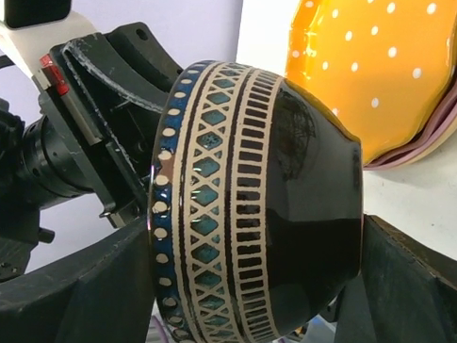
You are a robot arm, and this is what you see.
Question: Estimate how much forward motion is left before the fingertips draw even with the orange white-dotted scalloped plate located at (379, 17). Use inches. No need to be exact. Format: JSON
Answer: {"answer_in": 9}

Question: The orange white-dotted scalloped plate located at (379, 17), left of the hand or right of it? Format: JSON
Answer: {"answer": "right"}

